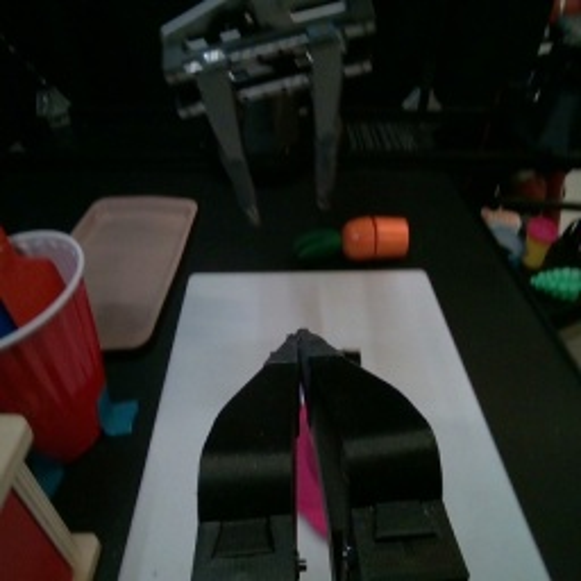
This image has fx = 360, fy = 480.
Give the depth of the spot at (137, 536) relative to the camera. (in m) No need to be exact. Answer in JSON. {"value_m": 0.22}
Estimate the distance that separates the spot at (78, 300) and the spot at (434, 105). (in m) No need to be exact. Answer in JSON. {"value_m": 0.64}
The spot at (173, 400) is it farther from camera than the spot at (420, 554)? Answer in JSON. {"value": true}
What distance is there between the spot at (137, 536) and the spot at (173, 400), in m? No need to be exact. Answer in JSON. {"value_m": 0.08}
Between the spot at (525, 307) and the spot at (420, 554), what's the distance, in m? No need to be exact. Answer in JSON. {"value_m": 0.36}
closer one? the spot at (461, 219) / the spot at (78, 300)
Answer in JSON. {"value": "spot at (78, 300)"}
distance camera the spot at (434, 105)
(in m) No need to be exact. Answer in JSON. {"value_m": 0.64}
